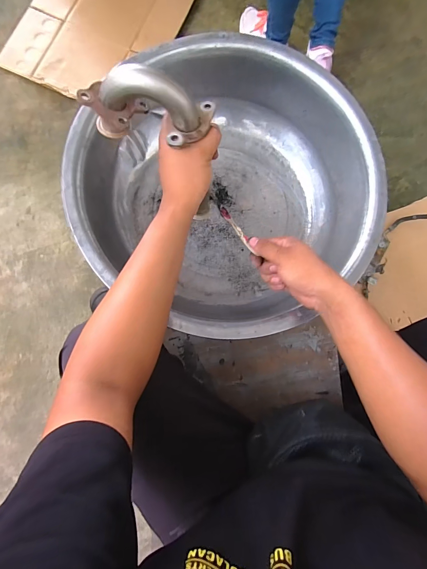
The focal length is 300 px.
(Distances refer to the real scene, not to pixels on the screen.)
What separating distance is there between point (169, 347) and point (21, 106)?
97.0cm

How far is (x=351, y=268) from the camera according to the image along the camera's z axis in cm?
47.7

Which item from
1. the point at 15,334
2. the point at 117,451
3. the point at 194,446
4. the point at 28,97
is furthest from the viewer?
the point at 28,97

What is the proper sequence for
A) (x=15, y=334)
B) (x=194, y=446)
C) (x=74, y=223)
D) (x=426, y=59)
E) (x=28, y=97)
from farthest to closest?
1. (x=426, y=59)
2. (x=28, y=97)
3. (x=15, y=334)
4. (x=74, y=223)
5. (x=194, y=446)

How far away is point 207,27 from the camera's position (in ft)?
3.598

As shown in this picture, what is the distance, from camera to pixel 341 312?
364mm

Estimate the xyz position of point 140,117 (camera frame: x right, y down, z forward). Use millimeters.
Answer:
(-139, -317, 566)

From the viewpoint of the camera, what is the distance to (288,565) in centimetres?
20.6

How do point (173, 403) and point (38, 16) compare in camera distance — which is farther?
point (38, 16)

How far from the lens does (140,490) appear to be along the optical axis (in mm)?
380

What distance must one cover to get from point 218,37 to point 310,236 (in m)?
0.382

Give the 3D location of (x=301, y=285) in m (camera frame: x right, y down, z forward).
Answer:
(0.114, 0.001, 0.386)

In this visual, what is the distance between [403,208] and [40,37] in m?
1.379

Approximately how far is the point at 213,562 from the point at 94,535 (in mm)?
89

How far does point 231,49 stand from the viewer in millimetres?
511

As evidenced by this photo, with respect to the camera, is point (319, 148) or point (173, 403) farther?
point (319, 148)

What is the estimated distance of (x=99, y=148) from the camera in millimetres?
539

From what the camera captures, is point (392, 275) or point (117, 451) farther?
point (392, 275)

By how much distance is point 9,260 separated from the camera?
91.1cm

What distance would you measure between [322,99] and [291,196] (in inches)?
7.01

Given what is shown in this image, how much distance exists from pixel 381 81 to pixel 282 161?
2.641ft

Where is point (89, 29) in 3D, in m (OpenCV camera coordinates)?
(-0.441, -0.906, 1.061)

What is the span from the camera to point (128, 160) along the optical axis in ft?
1.875
